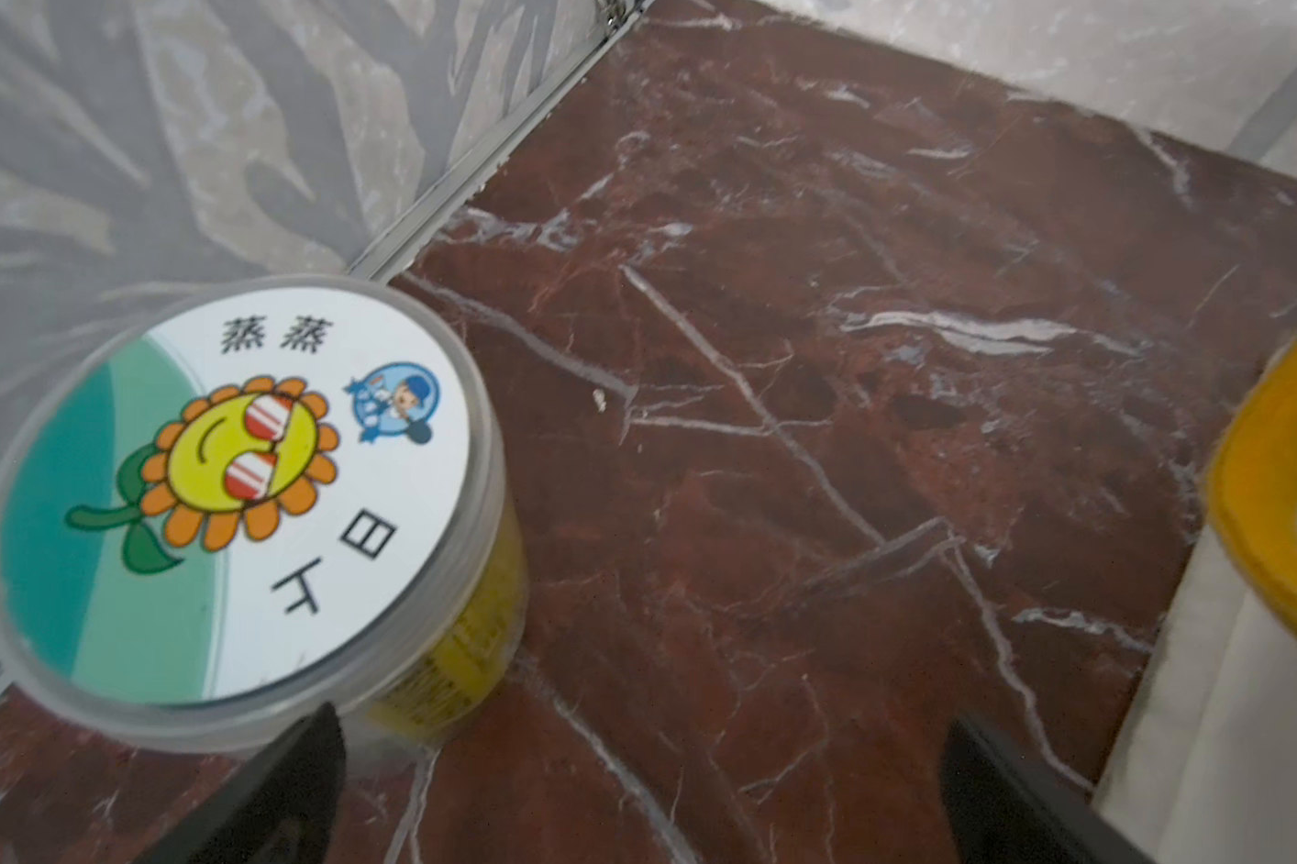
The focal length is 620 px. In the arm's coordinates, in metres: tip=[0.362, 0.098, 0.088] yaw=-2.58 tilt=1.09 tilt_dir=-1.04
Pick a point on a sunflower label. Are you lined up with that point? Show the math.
Sunflower label: at (232, 499)
Where the gripper would land if lowered vertically: (620, 793)
Offset right in the image ≈ -0.069 m
Offset up in the image ≈ 0.033 m
Image right, in the arm's axes = (cos(yaw), sin(yaw)) = (cos(-2.58), sin(-2.58)) = (-0.846, -0.533)
Image up, in the arm's axes = (-sin(yaw), cos(yaw)) = (0.533, -0.846)
Move = offset right * image right + offset up * image up = -0.069 * (-0.846, -0.533) + 0.033 * (0.533, -0.846) = (0.076, 0.009) m
Goal = tip + move = (0.362, 0.098) + (0.076, 0.009) = (0.438, 0.107) m
Length of the move = sqrt(0.076^2 + 0.009^2) = 0.077 m
Lined up (within 0.02 m)? 0.077 >= 0.02, so no
